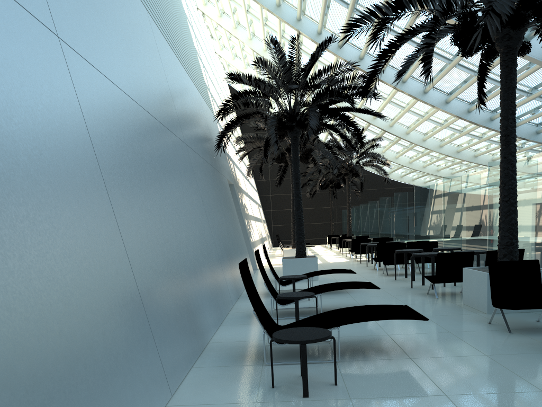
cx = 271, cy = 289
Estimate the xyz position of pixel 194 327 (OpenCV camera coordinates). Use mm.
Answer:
(-959, 480, 5788)

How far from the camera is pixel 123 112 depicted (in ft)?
17.2

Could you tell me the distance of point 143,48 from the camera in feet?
24.0

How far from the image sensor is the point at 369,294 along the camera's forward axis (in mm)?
9834

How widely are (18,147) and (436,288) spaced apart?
362 inches

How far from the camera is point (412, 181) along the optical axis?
3646cm

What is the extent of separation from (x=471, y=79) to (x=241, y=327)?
1372 centimetres

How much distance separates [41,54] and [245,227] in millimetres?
13782

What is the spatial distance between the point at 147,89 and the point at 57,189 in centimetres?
431

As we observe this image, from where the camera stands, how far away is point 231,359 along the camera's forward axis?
17.9ft

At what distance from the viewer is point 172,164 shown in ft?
23.4

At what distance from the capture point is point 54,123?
3391 millimetres

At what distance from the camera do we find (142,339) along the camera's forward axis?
395 cm

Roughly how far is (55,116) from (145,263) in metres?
1.57

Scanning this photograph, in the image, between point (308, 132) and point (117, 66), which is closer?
point (117, 66)

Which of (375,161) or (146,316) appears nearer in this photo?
(146,316)

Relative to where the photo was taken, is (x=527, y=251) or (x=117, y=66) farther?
(x=527, y=251)

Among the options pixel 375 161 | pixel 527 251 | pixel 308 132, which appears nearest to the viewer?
pixel 527 251

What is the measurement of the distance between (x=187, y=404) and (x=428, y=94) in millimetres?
18100

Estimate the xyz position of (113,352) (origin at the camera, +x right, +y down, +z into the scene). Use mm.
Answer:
(-1136, 454, 3319)

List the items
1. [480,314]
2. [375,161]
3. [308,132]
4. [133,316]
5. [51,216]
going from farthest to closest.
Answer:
[375,161]
[308,132]
[480,314]
[133,316]
[51,216]

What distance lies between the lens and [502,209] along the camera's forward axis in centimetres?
754

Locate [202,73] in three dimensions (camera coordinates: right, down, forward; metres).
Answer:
(-2.46, -7.73, 16.56)
